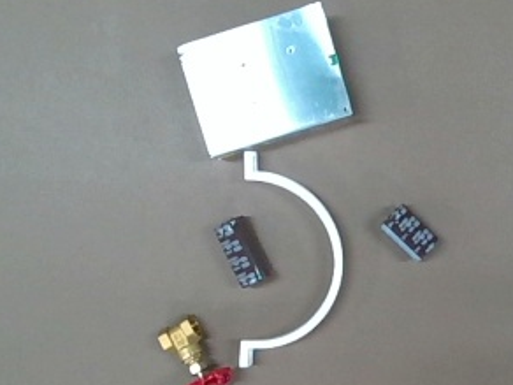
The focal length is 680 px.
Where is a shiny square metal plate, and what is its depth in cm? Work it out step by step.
Position in the image: (262, 79)
Edges: (194, 102), (337, 58)
Span in the image = sqrt((337 - 194)**2 + (102 - 58)**2) = 150 px
Actual span ~ 12.9 cm
Distance from the camera = focal length * actual span / span in the image = 680 * 12.9 / 150 = 58.5 cm
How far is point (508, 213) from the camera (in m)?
0.628
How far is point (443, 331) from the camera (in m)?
0.642
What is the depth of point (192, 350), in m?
0.632
